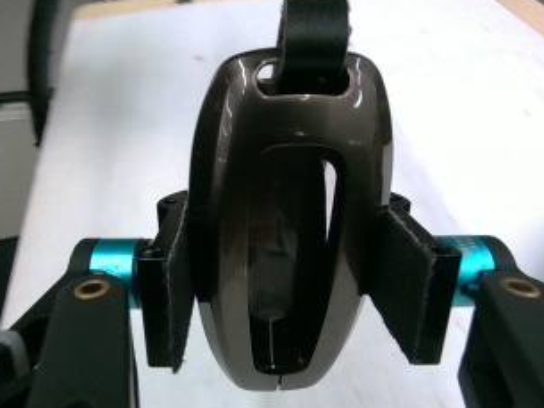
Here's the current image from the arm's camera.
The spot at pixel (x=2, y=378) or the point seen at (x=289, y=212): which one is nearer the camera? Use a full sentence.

From the camera's viewpoint, the closer of the spot at pixel (x=2, y=378) and the point seen at (x=289, y=212) is the spot at pixel (x=2, y=378).

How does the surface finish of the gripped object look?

It looks smooth and shiny, with light reflecting off its curved edges.

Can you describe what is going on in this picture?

A two-fingered gripper with black pads holds a glossy, dark grey-brown case that has a long opening down its middle. A black strap is looped through a slot at the top of the case. Below it is a white surface with a few faint marks.

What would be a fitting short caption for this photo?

Gripper holding a glossy dark case

